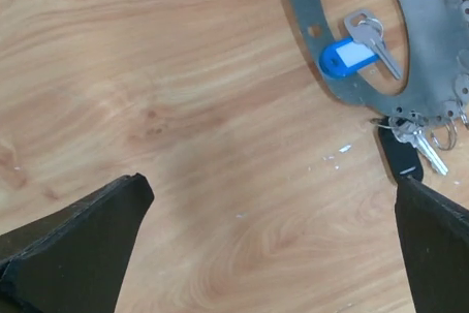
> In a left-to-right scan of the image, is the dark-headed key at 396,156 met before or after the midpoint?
after
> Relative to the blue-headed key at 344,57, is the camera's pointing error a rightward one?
no
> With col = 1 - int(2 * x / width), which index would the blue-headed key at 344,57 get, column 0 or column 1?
column 0
